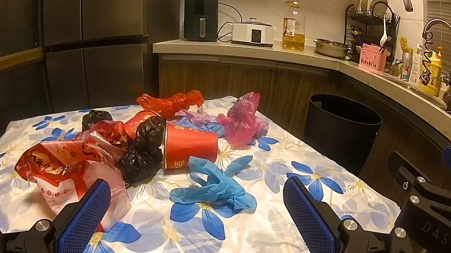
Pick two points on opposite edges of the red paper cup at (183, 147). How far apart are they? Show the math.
Actual size: about 8.3 cm
Opposite edges: (164, 146), (217, 149)
Size in the image = sqrt((217 - 164)^2 + (149 - 146)^2) = 53 px
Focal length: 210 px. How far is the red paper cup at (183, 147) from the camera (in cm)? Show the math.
Distance from the camera = focal length * actual size / size in the image = 210 * 8.3 / 53 = 32.9 cm
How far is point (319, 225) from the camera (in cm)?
6.9
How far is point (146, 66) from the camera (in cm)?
100.2
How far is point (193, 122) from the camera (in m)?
0.454
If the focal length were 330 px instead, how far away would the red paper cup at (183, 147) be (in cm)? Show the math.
Distance from the camera = focal length * actual size / size in the image = 330 * 8.3 / 53 = 51.7 cm
